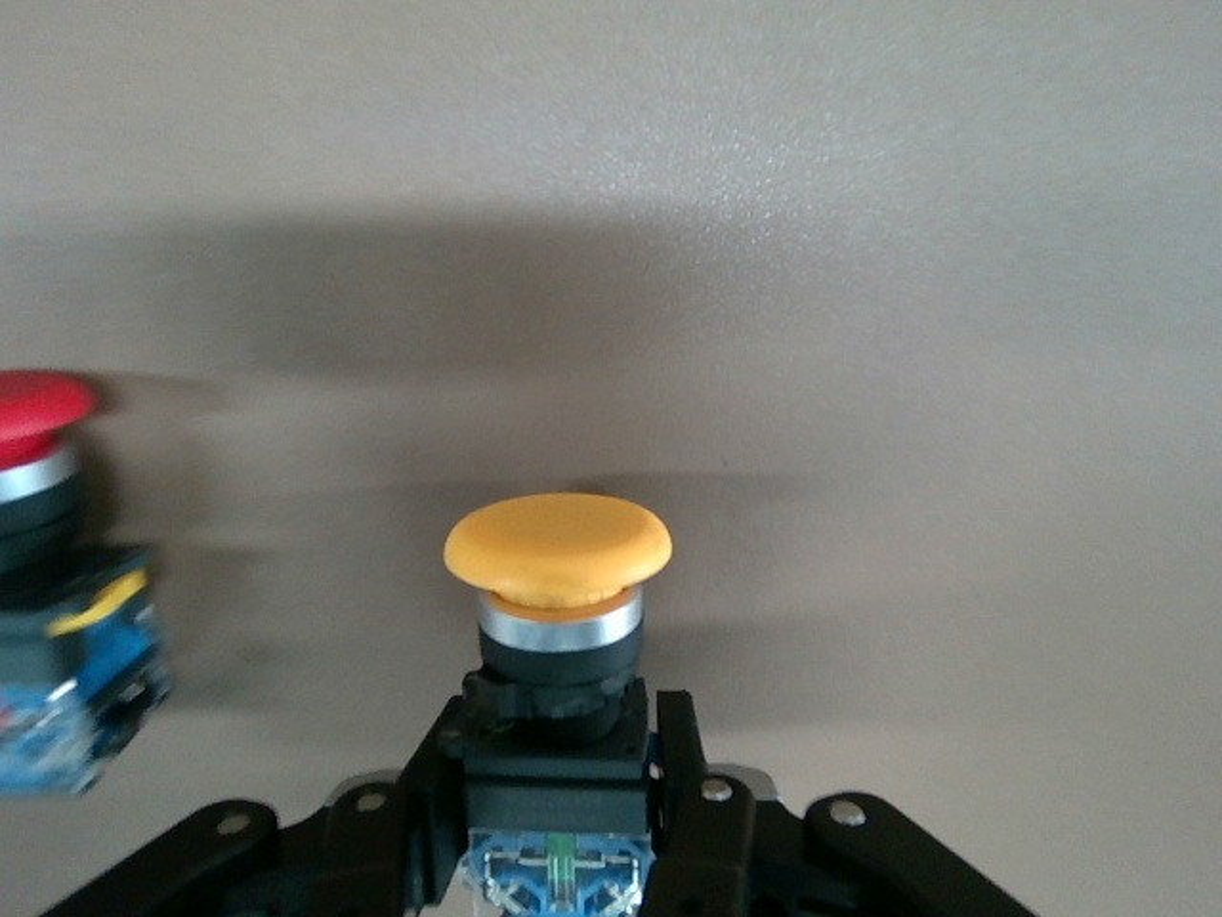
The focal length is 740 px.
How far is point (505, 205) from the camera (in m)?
0.143
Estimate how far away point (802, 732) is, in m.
0.182
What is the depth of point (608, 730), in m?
0.131
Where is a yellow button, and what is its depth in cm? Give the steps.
Pixel: (545, 549)
Opposite edges: (445, 551), (671, 551)
Span in the image = 671 − 445 = 226 px
Real span ≈ 4.0 cm
Distance from the camera = focal length × real span / span in the image = 740 × 4.0 / 226 = 13.1 cm
